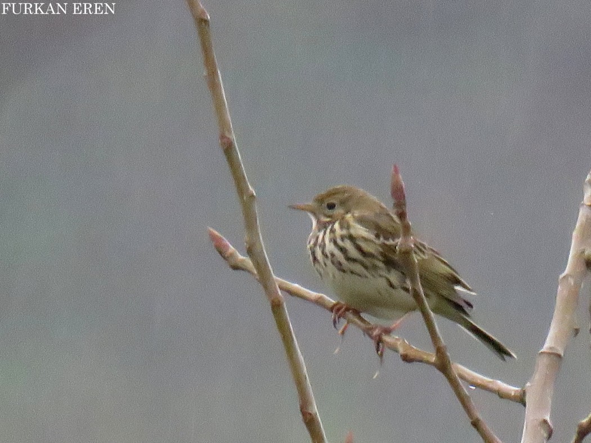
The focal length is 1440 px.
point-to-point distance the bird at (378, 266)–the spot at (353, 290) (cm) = 2.0
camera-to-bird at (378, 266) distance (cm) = 82.9
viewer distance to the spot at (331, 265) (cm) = 84.4
